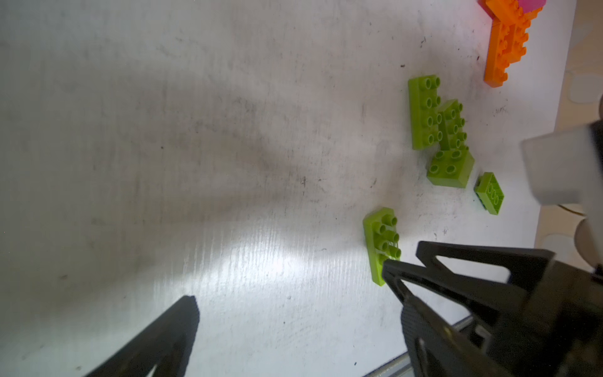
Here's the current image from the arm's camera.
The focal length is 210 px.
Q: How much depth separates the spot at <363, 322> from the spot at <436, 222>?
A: 4.6 centimetres behind.
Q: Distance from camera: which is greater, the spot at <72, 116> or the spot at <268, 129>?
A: The spot at <268, 129>, it's more distant.
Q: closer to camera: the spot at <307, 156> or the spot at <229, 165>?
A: The spot at <229, 165>, I think.
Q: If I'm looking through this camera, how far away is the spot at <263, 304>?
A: Somewhere near 14.9 centimetres.
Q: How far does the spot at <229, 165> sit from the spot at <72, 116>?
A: The distance is about 6.9 centimetres.
